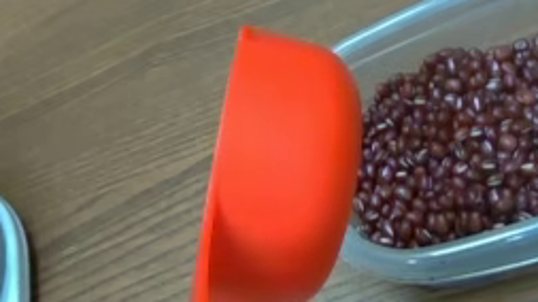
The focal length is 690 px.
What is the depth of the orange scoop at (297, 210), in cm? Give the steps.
Actual size ≈ 2.7 cm
Edges: (209, 196), (347, 219)
Size in pixels = √((347 − 209)² + (219 − 196)²) = 140 px
Distance from the camera = focal length × actual size / size in pixels = 690 × 2.7 / 140 = 13.3 cm
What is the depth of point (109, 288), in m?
0.385
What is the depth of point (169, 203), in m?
0.397
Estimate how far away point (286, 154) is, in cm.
12.6
